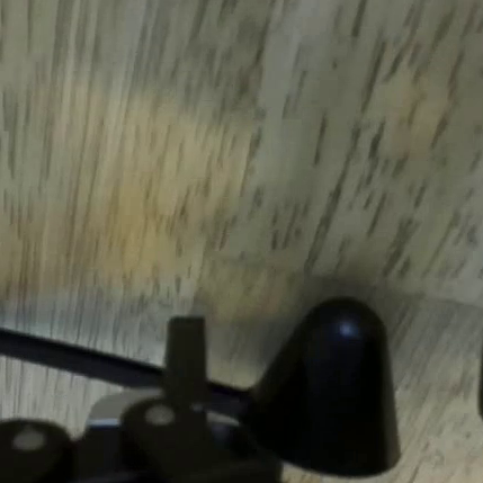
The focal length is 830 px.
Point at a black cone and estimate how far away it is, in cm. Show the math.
Pixel: (321, 421)
Opposite edges: (308, 314), (325, 473)
Apparent size = sqrt((325 - 308)^2 + (473 - 314)^2) = 160 px
Physical size: about 3.4 cm
Depth = focal length * physical size / apparent size = 830 * 3.4 / 160 = 17.6 cm
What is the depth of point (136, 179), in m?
0.159
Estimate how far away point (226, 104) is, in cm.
14.7
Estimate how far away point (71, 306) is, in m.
0.181
